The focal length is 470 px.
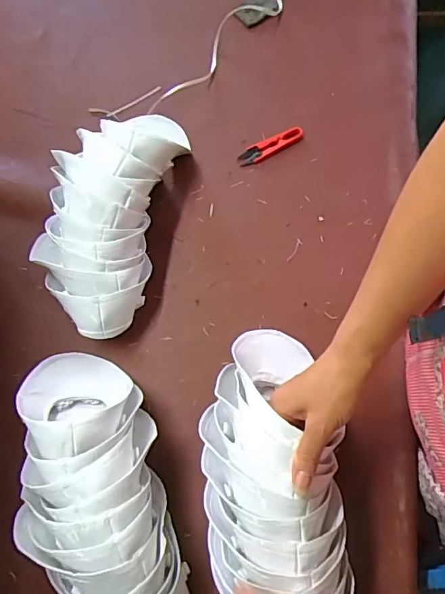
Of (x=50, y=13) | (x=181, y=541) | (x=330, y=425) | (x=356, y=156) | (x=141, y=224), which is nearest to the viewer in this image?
(x=330, y=425)

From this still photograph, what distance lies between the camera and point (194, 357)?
0.606 m

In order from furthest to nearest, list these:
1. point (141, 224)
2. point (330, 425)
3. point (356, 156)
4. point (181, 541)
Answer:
point (356, 156) > point (141, 224) > point (181, 541) > point (330, 425)

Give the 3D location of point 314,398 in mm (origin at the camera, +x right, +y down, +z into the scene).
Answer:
(83, 92, 428)

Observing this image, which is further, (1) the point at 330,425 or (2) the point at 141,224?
(2) the point at 141,224

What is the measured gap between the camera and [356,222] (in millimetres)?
651

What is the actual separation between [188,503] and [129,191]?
0.375 metres

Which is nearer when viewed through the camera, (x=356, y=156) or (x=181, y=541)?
(x=181, y=541)

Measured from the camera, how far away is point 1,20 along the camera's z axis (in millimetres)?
978

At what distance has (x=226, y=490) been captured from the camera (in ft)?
1.500

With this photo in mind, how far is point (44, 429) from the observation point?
0.472 meters

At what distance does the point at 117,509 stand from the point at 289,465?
170 millimetres

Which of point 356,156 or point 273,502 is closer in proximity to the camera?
point 273,502

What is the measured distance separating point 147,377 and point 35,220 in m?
0.289

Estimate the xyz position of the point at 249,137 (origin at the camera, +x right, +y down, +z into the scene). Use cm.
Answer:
(4.1, -23.9, 71.1)

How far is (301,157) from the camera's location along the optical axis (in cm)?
68.8

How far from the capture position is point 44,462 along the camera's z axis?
463 millimetres

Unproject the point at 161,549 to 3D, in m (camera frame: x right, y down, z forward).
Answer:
(-0.061, 0.253, 0.474)

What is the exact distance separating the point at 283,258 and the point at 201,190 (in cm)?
15.7

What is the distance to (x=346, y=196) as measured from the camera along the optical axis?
0.665 meters

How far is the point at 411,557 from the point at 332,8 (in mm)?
792

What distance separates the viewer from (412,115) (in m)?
0.707

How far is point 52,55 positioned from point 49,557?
0.690 metres
